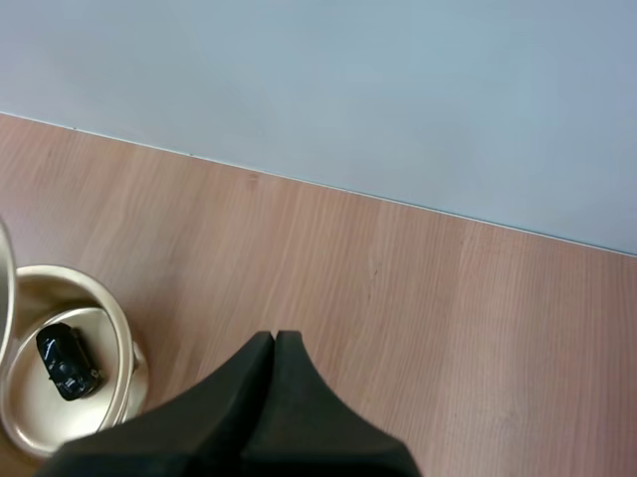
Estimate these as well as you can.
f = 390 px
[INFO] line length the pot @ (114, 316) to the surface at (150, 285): 3.6 inches.
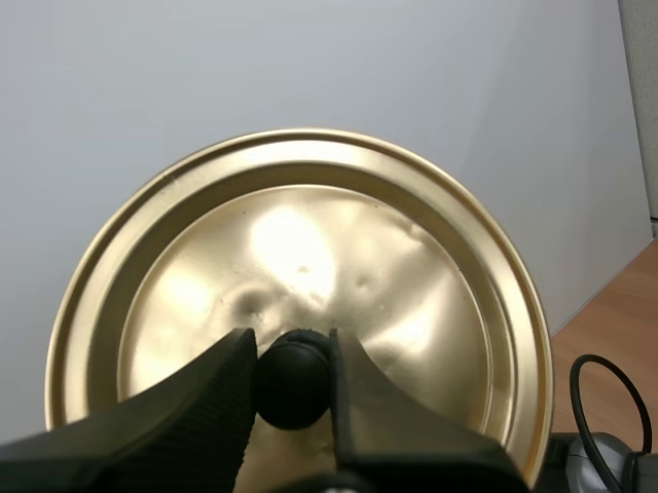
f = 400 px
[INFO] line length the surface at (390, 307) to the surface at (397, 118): 13.4 inches.
